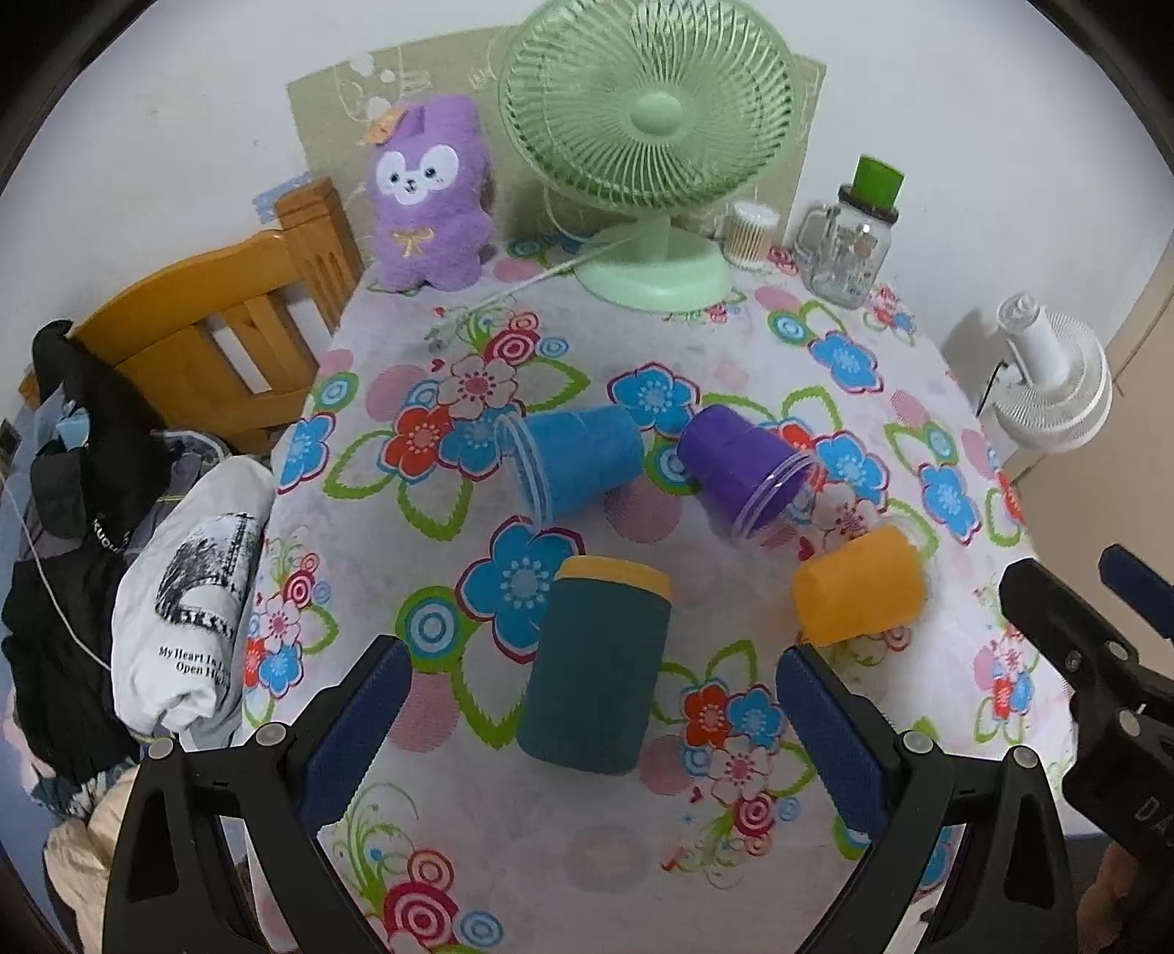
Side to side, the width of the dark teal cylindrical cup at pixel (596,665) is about 6.4 centimeters.
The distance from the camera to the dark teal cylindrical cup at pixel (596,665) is 21.0 centimeters.
